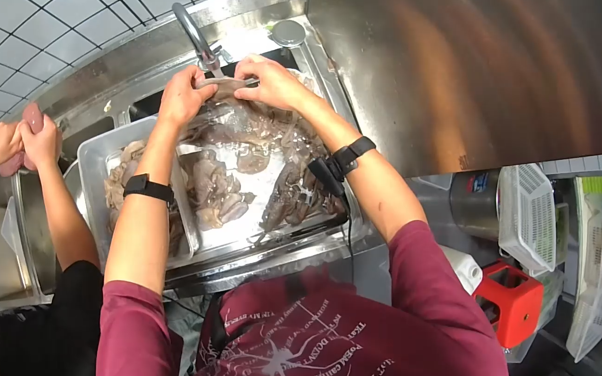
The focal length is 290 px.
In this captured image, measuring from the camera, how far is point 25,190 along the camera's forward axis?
59.8 centimetres

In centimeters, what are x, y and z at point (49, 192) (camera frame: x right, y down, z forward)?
(-49.2, 0.6, 40.3)

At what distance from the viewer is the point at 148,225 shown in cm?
31.6

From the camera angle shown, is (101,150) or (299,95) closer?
(299,95)

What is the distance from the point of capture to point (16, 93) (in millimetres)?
435

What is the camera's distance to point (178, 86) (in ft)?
1.261

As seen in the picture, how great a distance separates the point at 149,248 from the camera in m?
0.309

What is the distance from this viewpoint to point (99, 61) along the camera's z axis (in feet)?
1.715

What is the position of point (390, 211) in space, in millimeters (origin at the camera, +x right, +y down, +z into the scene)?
(128, 31, 388)

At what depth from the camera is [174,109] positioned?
14.74 inches

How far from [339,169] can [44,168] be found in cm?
56.3

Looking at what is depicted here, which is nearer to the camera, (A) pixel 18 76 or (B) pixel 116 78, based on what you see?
(A) pixel 18 76

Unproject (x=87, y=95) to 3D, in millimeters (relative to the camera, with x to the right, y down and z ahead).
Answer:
(-546, -257, 569)

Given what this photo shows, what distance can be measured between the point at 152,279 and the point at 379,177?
0.328 meters

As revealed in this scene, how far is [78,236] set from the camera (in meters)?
0.423

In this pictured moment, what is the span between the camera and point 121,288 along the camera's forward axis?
0.260m

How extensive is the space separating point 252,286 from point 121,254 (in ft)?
0.925

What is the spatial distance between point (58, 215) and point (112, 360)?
0.375m

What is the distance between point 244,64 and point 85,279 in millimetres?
459

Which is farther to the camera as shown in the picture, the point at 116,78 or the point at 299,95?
the point at 116,78

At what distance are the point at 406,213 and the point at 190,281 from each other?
1.587ft
